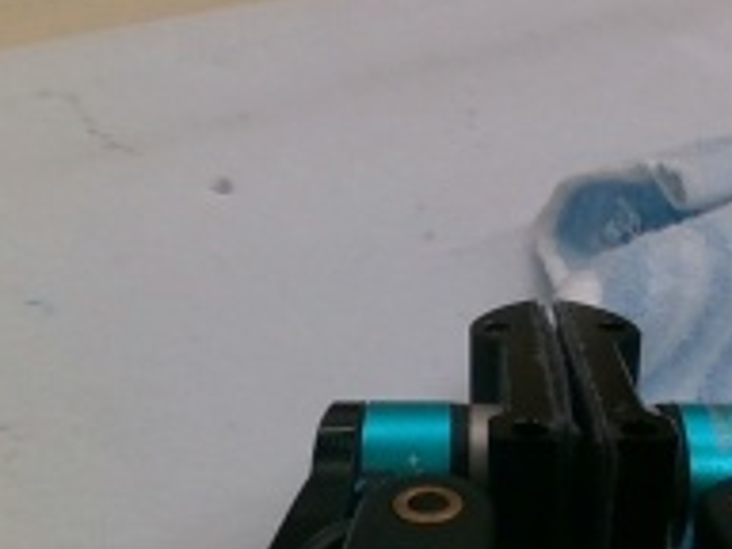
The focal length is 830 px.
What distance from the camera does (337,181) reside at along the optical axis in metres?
0.238

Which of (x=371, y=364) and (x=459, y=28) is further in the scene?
(x=459, y=28)

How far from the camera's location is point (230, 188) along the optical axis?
23.2cm

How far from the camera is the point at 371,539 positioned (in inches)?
2.54

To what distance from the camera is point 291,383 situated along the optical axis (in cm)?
18.4

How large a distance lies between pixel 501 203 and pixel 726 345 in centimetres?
7.5

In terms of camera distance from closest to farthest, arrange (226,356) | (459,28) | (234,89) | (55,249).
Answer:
1. (226,356)
2. (55,249)
3. (234,89)
4. (459,28)

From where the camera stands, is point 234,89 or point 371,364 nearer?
point 371,364

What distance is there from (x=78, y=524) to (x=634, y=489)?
119 millimetres

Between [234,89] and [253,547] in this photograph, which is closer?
[253,547]

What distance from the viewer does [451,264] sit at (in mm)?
215

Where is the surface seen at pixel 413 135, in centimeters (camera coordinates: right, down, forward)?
(1.5, -4.2, 25.6)

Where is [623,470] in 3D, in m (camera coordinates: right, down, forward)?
(0.023, 0.018, 0.072)

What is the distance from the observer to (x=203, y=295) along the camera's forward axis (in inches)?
7.97

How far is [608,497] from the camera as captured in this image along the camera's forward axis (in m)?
0.072

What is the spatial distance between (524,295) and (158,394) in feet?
0.298

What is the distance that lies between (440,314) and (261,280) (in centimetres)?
4.5

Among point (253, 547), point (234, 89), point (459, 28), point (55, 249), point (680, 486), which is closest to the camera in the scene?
point (680, 486)

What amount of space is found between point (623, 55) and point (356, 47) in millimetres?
99

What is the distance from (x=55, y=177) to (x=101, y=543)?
11.2 centimetres

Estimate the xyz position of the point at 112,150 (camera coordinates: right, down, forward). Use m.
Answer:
(-0.069, -0.034, 0.242)

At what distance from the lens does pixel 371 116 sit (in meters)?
0.263

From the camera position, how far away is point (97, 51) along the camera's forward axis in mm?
279
